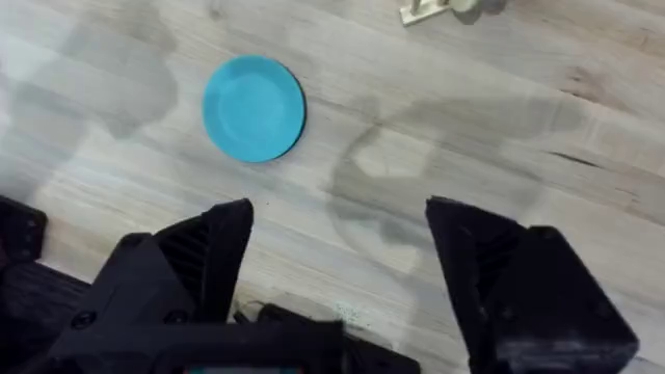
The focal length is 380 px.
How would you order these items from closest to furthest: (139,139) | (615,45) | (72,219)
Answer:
(615,45) → (139,139) → (72,219)

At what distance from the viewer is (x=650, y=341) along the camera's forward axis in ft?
1.33

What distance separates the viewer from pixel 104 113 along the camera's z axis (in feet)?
1.47

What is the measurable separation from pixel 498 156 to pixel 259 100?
0.855ft

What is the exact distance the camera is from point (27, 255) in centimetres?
48.2

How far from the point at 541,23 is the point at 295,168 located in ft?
0.95

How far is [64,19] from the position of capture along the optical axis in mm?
433

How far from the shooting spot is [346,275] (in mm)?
441

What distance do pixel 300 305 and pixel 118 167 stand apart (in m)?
0.27

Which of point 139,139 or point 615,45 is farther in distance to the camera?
point 139,139

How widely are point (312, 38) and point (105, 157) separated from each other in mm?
285

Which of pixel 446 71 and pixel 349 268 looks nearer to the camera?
pixel 446 71

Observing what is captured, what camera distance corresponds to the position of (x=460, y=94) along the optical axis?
0.39 m

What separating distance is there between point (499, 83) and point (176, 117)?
0.35 m

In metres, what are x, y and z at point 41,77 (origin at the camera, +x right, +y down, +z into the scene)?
(-0.351, -0.124, 0.450)

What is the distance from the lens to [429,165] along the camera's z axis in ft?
1.33

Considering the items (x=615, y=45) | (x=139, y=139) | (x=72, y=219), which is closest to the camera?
(x=615, y=45)

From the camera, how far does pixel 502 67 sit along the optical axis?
0.38m

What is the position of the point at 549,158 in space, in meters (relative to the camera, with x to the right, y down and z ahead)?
(0.217, -0.024, 0.388)

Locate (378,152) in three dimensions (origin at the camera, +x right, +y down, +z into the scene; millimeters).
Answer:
(45, -32, 411)

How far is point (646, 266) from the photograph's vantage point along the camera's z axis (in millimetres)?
394

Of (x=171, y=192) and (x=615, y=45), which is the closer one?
(x=615, y=45)

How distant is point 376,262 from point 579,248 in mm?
214
